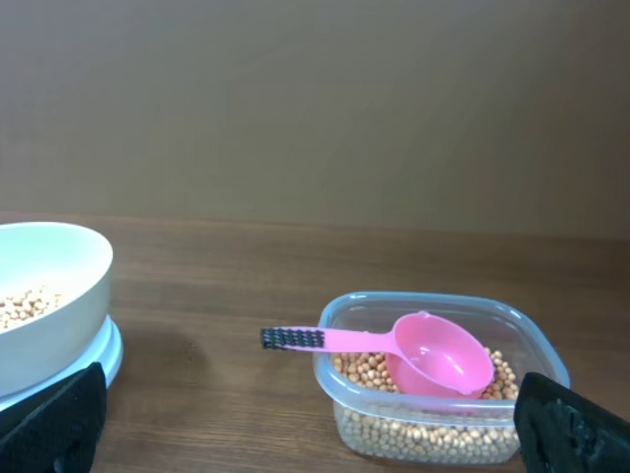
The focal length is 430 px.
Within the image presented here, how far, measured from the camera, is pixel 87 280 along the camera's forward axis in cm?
36.8

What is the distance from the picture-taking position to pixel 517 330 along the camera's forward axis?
0.317 m

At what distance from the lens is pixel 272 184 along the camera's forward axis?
618 mm

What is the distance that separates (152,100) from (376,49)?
303 millimetres

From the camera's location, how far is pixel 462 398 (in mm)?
246

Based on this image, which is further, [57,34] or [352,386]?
[57,34]

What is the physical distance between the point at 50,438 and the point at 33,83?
64.4 centimetres

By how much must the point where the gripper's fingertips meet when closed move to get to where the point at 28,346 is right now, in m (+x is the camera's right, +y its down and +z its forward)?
(-0.173, 0.032, 0.159)

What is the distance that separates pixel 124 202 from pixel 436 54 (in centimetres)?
48.8

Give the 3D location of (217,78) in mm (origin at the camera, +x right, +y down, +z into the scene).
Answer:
(-128, -208, 556)

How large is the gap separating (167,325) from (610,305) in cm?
47.5

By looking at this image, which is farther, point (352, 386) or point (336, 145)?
point (336, 145)

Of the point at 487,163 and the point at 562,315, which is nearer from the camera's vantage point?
the point at 562,315

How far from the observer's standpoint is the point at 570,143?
1.883 ft

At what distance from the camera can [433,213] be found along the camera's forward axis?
627mm

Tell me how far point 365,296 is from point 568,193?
43.3 cm

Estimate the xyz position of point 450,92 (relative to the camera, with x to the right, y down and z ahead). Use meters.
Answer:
(0.176, -0.187, 0.551)

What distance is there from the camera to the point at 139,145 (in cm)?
60.0

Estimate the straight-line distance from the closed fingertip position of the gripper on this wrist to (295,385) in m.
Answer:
0.268

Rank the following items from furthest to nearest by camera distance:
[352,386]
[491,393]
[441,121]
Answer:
[441,121] > [491,393] > [352,386]

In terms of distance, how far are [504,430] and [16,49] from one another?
2.261 ft

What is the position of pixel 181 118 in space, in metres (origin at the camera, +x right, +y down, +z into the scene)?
(-0.183, -0.161, 0.582)

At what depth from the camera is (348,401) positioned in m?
0.250

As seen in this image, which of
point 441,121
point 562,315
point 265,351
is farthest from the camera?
point 441,121

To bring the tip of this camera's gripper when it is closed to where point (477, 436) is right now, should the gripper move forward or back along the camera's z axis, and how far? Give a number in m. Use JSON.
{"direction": "forward", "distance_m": 0.164}

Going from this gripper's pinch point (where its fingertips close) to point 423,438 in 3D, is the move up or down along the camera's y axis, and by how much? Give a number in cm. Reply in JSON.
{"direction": "down", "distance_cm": 9.0}

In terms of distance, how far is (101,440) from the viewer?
29.5 centimetres
